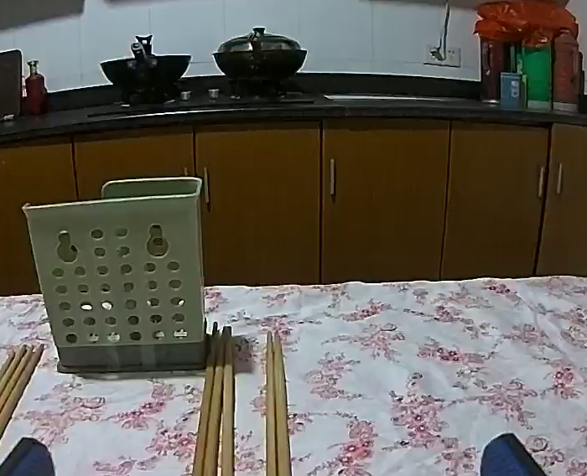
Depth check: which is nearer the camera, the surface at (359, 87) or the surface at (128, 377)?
surface at (128, 377)
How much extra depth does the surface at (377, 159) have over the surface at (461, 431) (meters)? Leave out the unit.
1.26
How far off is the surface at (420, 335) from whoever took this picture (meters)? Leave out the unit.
0.46
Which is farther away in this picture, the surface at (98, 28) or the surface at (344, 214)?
surface at (98, 28)
